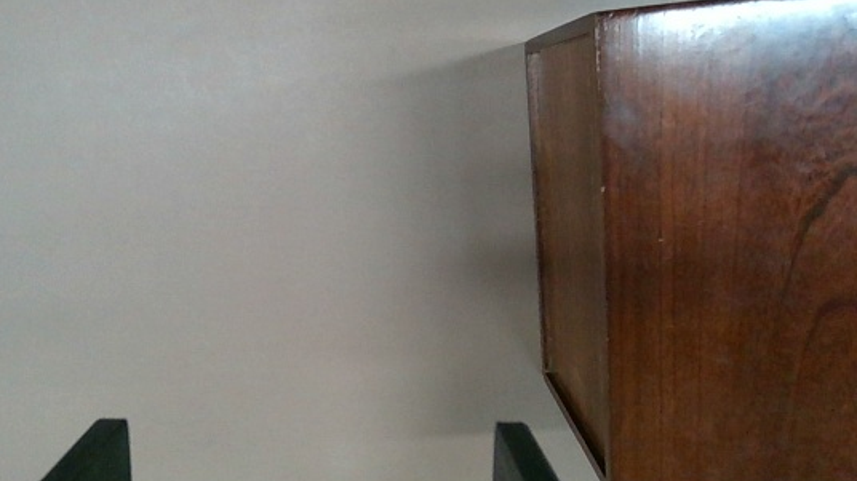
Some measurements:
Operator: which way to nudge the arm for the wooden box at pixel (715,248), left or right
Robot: right
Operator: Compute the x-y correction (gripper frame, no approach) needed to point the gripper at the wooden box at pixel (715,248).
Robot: right 25.4 centimeters / up 2.2 centimeters
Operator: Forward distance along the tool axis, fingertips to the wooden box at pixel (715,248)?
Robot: approx. 25.0 centimeters
